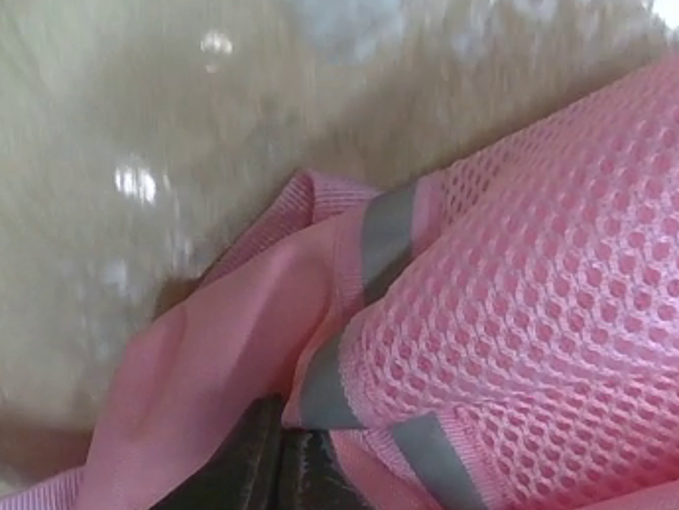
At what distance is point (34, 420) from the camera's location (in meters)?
0.18

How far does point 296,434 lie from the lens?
0.391 feet

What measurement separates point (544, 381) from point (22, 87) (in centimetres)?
11.5

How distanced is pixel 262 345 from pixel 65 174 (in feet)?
0.19

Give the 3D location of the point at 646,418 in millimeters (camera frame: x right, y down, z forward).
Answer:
(46, 25, 115)

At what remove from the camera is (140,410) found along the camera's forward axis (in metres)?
0.15

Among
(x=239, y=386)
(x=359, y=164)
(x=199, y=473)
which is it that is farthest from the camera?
(x=359, y=164)

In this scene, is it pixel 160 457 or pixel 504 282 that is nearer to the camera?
pixel 504 282

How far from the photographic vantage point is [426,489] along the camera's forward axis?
0.13 metres

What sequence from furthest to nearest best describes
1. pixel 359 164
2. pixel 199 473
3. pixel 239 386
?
pixel 359 164 > pixel 239 386 > pixel 199 473

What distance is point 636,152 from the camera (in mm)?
108

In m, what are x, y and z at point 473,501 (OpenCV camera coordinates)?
(0.022, 0.040, 0.124)

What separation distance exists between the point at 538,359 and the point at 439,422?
2.1 centimetres

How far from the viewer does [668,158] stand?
0.346 feet

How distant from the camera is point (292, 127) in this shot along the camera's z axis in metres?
0.16

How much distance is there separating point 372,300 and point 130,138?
0.06 metres

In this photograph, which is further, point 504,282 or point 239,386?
point 239,386

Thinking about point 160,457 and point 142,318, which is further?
point 142,318

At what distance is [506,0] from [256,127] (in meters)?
0.06

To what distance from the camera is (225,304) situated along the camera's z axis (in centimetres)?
14.7

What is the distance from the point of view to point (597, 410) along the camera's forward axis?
117 mm

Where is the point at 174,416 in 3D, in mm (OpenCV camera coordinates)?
(-32, 31, 144)

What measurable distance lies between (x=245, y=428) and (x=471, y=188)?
0.06 metres
